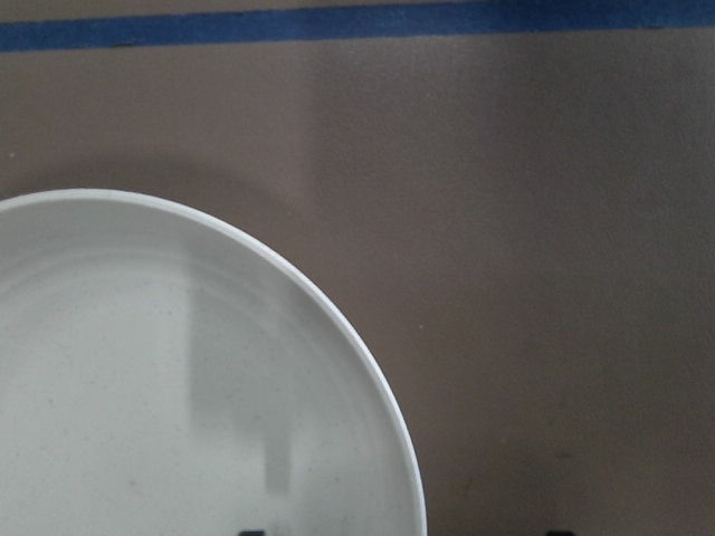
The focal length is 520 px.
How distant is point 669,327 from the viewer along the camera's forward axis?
163mm

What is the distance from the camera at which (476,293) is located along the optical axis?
16.9cm

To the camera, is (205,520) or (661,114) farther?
(205,520)

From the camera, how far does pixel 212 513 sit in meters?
0.179

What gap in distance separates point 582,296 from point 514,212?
34mm

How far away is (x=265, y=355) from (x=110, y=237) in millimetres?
63

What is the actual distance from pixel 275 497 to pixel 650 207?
154 millimetres

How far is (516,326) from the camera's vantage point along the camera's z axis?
168mm

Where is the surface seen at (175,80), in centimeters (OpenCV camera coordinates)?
(-6.2, -6.3, 17.6)

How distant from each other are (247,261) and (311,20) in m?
0.082

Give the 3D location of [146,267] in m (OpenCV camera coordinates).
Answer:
(-0.070, 0.000, 0.172)

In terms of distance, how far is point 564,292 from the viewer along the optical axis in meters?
0.166

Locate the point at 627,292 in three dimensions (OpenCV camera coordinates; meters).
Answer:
(0.085, 0.008, 0.163)

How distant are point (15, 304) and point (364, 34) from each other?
0.489ft

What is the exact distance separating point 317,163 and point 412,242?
0.135 ft

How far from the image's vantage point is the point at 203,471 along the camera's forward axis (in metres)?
0.178

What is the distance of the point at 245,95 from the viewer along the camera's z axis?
173 mm

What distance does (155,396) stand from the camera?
0.586 ft

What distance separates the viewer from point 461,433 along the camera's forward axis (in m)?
0.173
